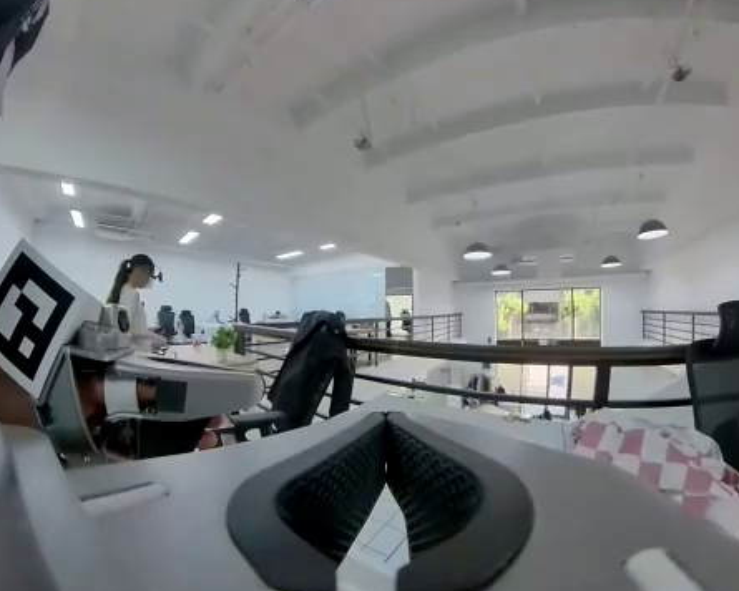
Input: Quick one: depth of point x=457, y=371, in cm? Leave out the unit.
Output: 653.4
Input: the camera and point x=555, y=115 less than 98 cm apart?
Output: no
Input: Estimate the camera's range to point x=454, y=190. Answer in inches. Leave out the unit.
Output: 152.9
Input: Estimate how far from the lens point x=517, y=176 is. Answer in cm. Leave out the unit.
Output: 330.2
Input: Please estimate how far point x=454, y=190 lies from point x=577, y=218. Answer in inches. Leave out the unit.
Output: 103.8
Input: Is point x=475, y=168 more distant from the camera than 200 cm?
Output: yes
